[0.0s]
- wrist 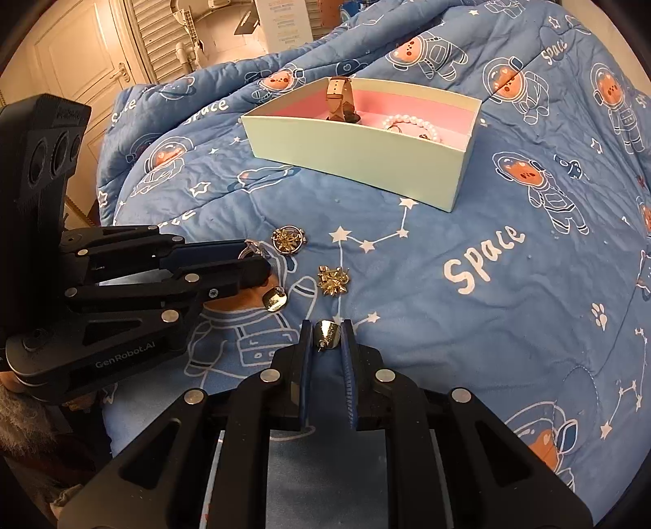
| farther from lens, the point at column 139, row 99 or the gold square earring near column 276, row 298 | The point at column 139, row 99. |
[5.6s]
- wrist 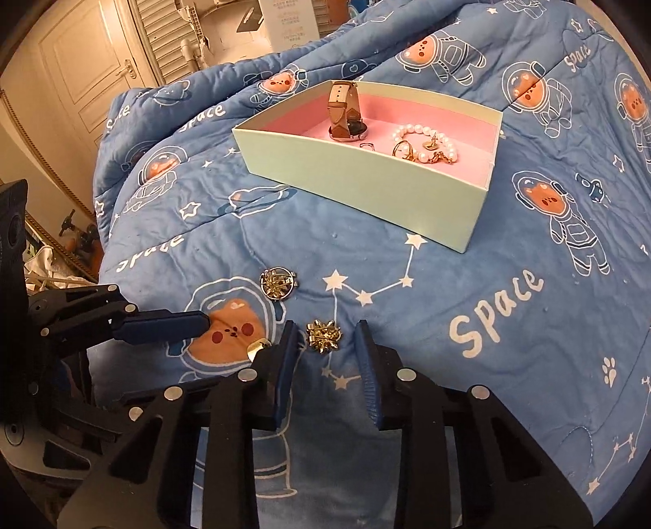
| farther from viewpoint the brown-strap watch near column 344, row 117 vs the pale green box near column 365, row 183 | The brown-strap watch. |
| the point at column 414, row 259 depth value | 13.8 cm. |
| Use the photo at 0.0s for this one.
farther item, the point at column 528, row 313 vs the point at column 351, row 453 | The point at column 528, row 313. |
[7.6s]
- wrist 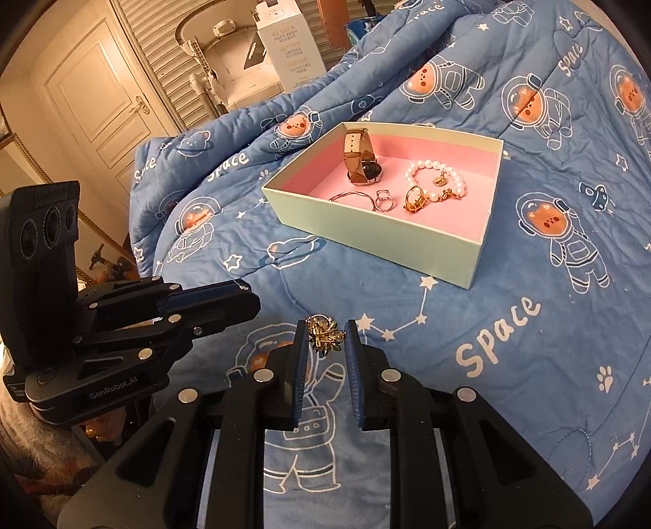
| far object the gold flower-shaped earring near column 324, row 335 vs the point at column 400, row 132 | The point at column 400, row 132. |
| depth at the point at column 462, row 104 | 23.8 cm. |
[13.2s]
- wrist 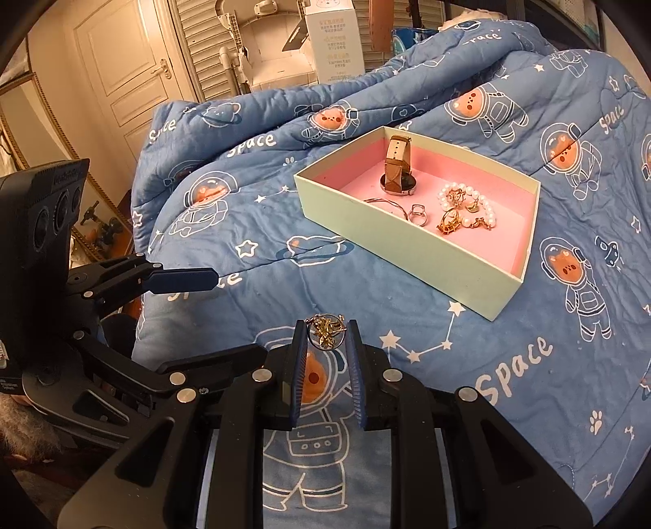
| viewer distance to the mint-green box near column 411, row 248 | 16.7 cm. |
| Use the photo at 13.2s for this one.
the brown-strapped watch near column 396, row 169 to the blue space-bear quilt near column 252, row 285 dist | 16.7 cm. |
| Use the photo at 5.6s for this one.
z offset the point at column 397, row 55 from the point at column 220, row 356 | 11.6 cm. |
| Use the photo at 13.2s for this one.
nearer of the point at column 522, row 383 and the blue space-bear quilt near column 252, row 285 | The point at column 522, row 383. |
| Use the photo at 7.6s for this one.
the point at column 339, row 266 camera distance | 20.5 cm. |
